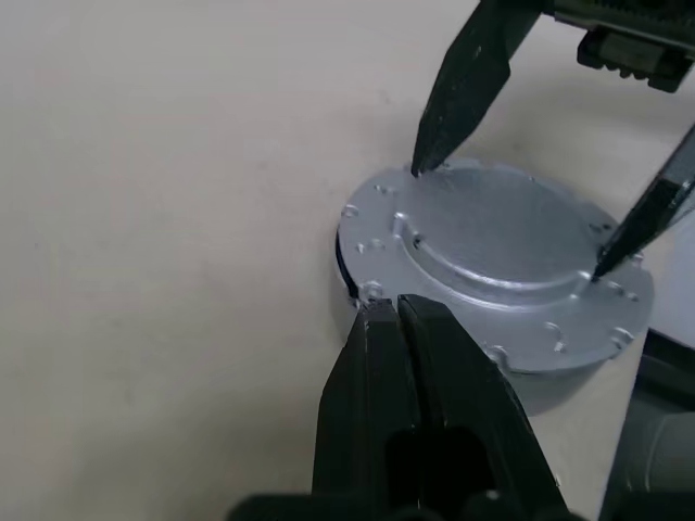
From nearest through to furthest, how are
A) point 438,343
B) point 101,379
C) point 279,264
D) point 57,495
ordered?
point 438,343, point 57,495, point 101,379, point 279,264

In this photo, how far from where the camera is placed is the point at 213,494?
10.3 cm

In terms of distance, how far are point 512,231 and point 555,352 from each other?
0.040m

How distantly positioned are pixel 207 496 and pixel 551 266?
10.9 centimetres

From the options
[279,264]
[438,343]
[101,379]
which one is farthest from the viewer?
[279,264]

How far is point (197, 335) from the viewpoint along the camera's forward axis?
0.134m

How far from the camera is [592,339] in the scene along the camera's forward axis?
0.112 meters

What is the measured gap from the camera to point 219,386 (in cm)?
12.3

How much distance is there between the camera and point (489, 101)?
0.484ft

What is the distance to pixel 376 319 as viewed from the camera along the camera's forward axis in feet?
0.286

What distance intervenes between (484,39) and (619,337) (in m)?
0.097

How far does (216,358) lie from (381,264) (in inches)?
2.24

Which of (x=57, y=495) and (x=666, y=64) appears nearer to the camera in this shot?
(x=57, y=495)

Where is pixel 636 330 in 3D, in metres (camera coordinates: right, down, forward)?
(0.077, 0.018, 0.114)

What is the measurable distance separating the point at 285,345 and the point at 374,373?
74 mm

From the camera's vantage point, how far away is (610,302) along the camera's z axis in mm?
120

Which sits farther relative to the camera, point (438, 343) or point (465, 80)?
point (465, 80)

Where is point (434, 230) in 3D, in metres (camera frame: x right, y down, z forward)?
(0.026, -0.010, 0.130)

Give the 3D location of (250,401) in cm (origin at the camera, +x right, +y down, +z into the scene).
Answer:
(-2.7, 3.9, 12.1)

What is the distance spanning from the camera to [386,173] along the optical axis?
156mm

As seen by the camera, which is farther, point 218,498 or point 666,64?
point 666,64

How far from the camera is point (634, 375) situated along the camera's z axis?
0.467 ft

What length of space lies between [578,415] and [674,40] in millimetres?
114
